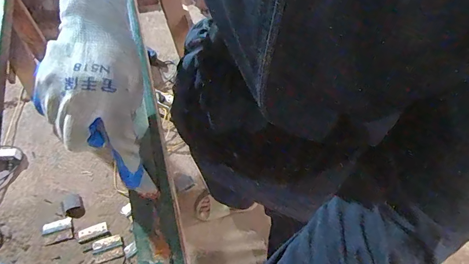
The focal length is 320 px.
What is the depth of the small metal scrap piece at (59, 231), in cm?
120.0
